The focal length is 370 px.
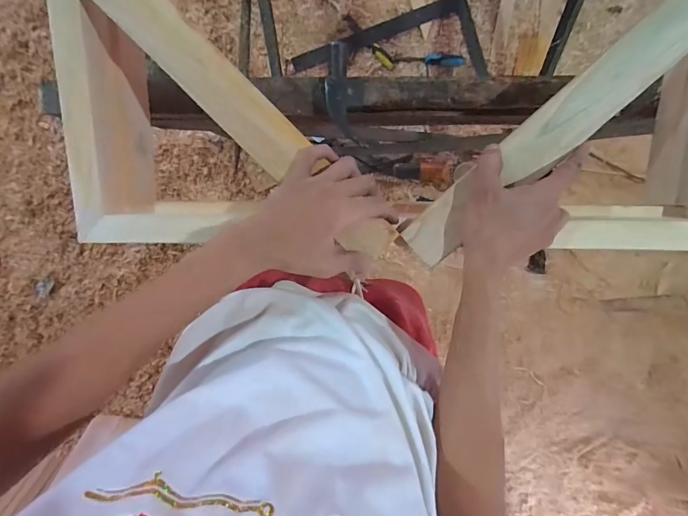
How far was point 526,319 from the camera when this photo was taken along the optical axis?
1399 mm

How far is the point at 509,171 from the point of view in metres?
0.390

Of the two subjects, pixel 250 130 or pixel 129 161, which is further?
pixel 129 161

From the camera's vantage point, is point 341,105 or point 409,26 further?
point 409,26

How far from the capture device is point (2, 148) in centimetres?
119.7

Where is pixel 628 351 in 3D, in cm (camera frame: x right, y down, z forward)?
(109.3, 35.9, 141.1)

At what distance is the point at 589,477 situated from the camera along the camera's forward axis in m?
1.531

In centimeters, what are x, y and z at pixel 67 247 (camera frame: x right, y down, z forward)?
(-97.4, -3.7, 129.5)

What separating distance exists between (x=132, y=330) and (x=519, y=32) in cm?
142.9

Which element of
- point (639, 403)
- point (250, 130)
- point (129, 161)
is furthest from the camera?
point (639, 403)

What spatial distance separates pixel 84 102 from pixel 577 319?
1.572 m

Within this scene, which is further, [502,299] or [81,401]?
[502,299]

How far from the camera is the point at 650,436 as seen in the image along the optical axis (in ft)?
4.774

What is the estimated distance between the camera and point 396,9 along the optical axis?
3.926ft

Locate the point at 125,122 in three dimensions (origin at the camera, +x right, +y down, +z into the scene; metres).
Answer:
(-0.270, -0.168, 0.456)

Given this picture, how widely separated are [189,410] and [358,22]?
1.301 metres

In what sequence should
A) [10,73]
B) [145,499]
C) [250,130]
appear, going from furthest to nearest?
[10,73], [250,130], [145,499]

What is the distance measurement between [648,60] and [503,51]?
101.8cm

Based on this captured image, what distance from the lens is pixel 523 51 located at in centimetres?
122.1

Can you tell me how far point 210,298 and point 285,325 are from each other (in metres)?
0.085

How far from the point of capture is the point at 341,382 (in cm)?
33.5

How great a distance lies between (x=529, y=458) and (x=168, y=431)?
66.54 inches

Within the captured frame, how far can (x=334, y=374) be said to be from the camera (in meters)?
0.341
